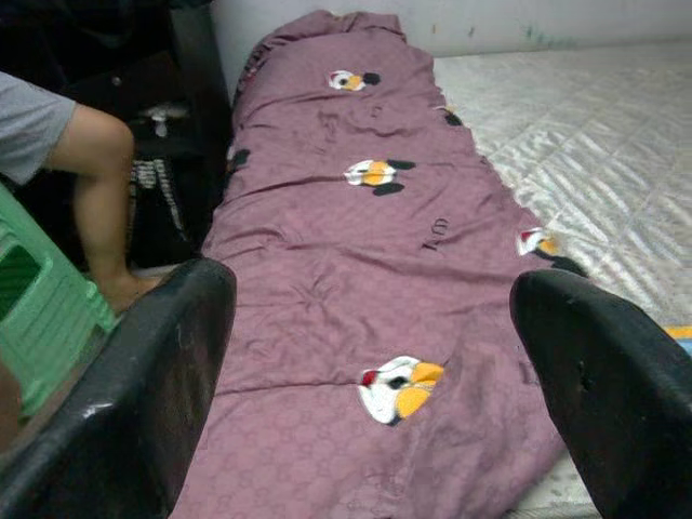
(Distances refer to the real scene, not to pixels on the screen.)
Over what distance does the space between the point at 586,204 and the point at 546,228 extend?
0.329ft

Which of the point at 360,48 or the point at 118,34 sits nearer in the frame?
the point at 118,34

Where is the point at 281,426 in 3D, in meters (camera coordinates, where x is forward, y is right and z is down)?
(0.399, -0.059, 0.151)

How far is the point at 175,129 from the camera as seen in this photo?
1.09 m

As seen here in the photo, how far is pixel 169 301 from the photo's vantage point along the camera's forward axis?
0.07 meters

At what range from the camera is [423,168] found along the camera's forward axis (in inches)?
30.65

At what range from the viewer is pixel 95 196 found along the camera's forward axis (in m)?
0.89

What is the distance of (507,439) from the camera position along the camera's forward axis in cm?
34.1

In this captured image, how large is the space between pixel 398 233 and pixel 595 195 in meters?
0.35

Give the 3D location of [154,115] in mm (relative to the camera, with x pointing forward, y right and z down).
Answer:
(1062, -468, -355)

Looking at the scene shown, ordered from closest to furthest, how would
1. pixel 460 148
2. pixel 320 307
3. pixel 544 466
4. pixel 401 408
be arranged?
1. pixel 544 466
2. pixel 401 408
3. pixel 320 307
4. pixel 460 148

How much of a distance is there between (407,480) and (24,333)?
0.74 m

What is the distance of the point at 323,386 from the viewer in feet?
1.41

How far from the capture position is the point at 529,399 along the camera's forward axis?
0.36m

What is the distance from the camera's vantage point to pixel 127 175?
0.91 m

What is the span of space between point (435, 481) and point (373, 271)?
29.3 cm

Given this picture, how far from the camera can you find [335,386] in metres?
0.43

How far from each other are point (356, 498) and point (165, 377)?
29.2 centimetres

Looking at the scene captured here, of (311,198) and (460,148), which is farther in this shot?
(460,148)

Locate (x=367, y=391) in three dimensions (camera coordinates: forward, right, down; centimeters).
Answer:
(42.2, 2.0, 12.6)

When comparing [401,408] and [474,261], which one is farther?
[474,261]

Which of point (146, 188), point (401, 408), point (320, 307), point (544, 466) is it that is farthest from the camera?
point (146, 188)

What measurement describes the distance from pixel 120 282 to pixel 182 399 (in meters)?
1.07
